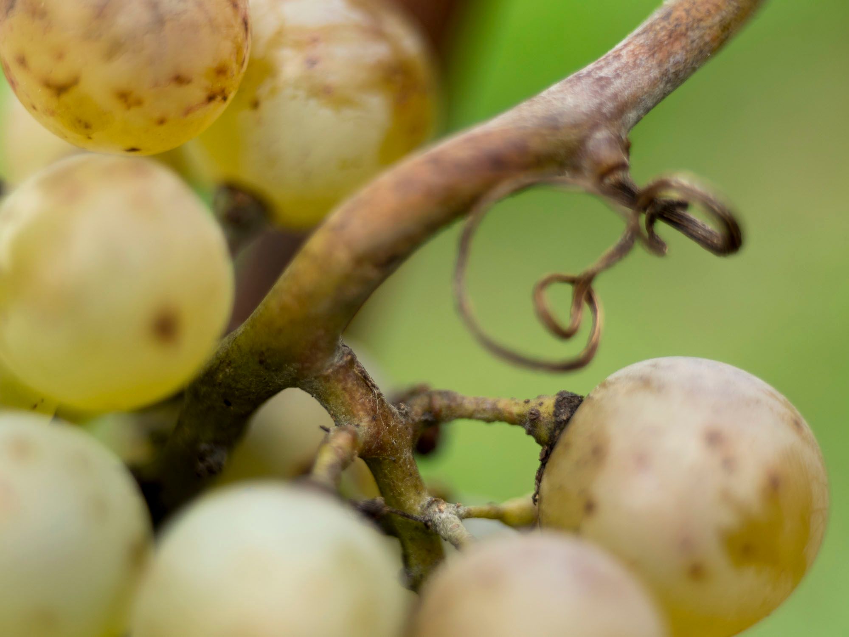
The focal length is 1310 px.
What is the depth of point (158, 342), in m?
0.065
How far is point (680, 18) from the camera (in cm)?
7.6
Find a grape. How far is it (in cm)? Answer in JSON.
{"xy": [290, 443], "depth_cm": 8.2}
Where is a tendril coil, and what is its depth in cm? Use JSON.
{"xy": [631, 209], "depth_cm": 6.7}
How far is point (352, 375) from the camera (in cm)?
6.8
